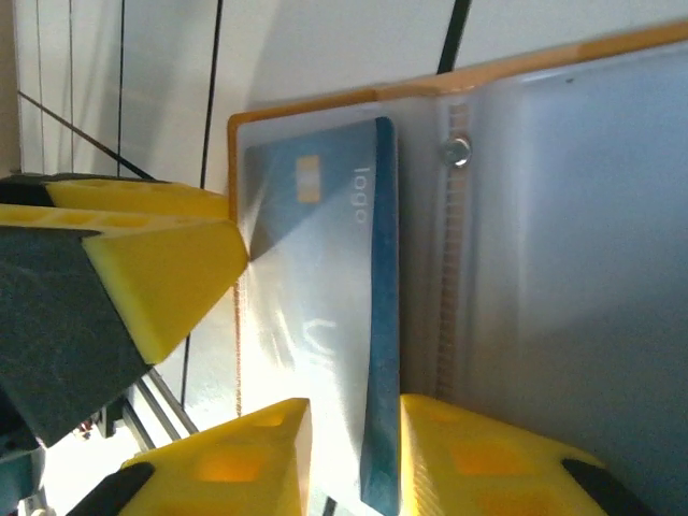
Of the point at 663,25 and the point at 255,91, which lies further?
the point at 255,91

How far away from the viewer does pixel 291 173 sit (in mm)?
110

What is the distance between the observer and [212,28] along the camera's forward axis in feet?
0.498

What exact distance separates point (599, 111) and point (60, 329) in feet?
0.374

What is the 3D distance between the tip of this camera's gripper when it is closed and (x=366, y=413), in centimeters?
0.8

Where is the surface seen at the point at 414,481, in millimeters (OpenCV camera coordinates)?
(13, 39, 76)

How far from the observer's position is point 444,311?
3.57 inches

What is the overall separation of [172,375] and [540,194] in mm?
193

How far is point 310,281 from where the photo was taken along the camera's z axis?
0.109 metres

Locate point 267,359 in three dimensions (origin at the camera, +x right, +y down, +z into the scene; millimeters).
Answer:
(-23, 30, 130)

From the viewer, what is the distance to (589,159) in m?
0.069

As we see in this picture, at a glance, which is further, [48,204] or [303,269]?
[48,204]

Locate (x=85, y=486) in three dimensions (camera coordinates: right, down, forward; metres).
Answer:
(-0.235, 0.204, 0.383)

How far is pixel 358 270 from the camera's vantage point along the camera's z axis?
9.7 centimetres

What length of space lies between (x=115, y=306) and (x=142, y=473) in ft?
0.149

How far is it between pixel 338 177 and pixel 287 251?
0.089ft

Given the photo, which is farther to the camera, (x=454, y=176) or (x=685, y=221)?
(x=454, y=176)

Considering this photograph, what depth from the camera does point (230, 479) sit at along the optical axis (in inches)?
2.47

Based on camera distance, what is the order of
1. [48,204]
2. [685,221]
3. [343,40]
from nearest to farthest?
[685,221], [343,40], [48,204]

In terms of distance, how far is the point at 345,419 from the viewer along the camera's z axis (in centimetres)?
10.6

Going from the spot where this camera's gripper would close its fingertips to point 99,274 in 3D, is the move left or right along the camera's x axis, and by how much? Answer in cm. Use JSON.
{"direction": "left", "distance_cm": 5.6}

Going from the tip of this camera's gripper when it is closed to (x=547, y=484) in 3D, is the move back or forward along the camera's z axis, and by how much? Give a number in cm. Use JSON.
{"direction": "back", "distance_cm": 3.5}

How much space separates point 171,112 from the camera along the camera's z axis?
18.2 centimetres

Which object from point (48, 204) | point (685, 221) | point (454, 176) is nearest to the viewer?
point (685, 221)

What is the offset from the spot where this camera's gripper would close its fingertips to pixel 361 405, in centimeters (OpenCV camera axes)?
(0.2, 0.0, 0.8)

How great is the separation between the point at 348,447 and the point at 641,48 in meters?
0.100

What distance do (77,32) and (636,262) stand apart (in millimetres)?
330
